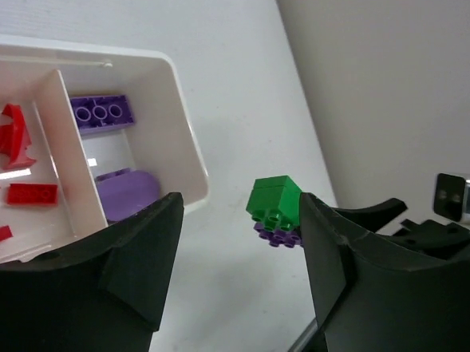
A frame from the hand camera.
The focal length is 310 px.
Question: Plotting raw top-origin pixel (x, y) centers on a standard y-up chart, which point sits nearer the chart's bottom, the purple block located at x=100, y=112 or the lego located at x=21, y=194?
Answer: The purple block.

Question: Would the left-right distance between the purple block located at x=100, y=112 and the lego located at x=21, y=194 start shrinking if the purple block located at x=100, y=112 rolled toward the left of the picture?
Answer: Yes.

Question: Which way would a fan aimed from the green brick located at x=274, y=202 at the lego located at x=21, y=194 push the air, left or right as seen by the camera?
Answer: Left.

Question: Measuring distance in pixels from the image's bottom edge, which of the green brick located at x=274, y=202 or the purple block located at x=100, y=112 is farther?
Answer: The purple block.

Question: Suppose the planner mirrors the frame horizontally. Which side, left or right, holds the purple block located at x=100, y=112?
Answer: Right.

